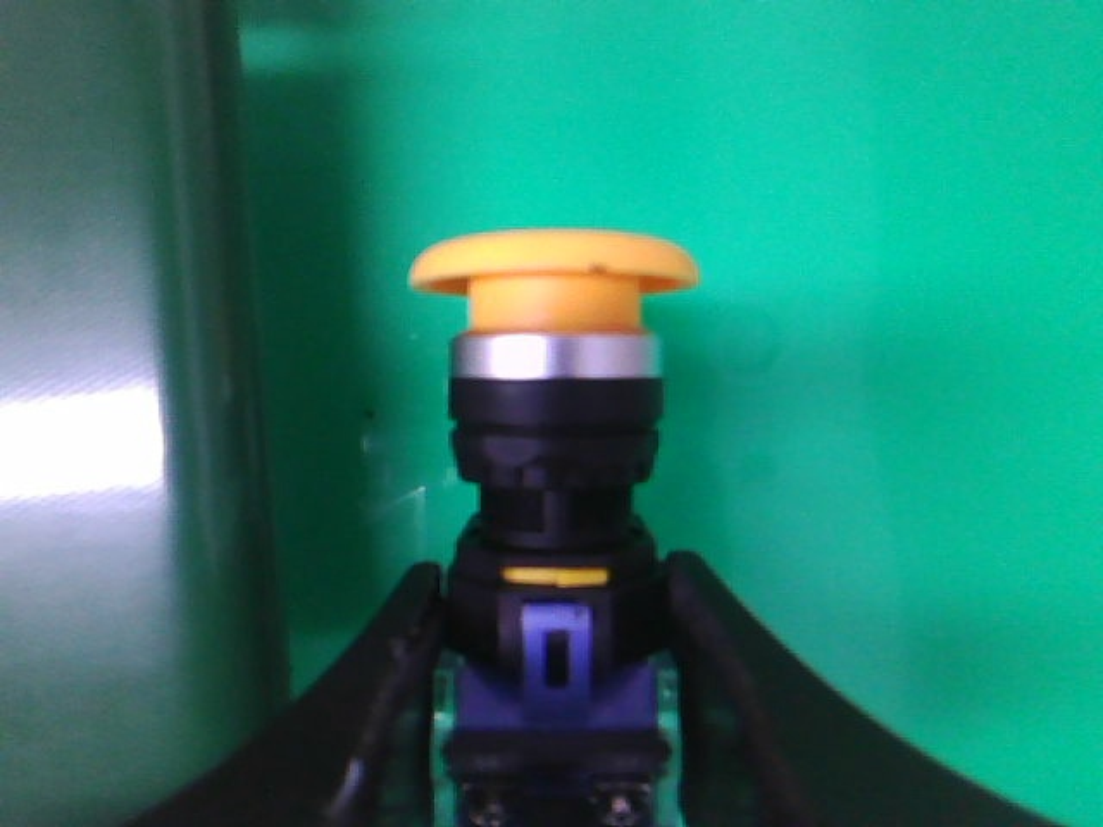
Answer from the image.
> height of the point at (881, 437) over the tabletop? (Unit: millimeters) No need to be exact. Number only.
0
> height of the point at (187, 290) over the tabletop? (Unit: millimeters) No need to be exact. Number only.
41
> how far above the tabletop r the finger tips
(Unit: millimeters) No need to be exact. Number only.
44
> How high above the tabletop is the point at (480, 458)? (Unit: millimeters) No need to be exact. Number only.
62
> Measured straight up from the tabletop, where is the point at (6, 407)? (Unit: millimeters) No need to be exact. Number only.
44
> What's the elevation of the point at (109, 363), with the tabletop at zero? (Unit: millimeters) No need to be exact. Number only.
42
